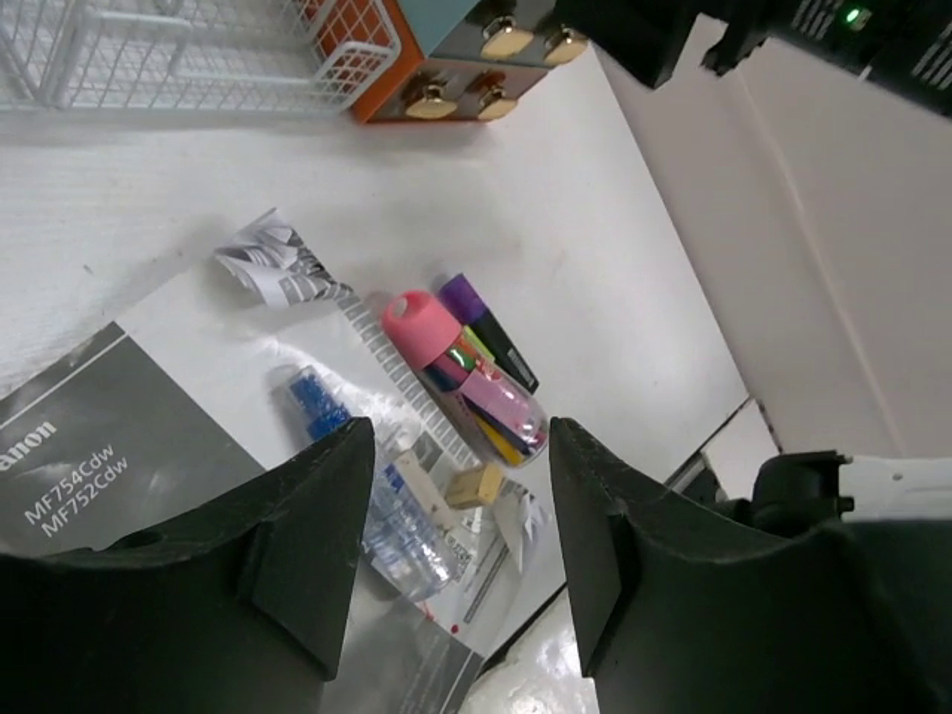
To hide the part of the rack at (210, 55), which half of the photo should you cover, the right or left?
Left
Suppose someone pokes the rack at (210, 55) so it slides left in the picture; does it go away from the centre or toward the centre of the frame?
Away from the centre
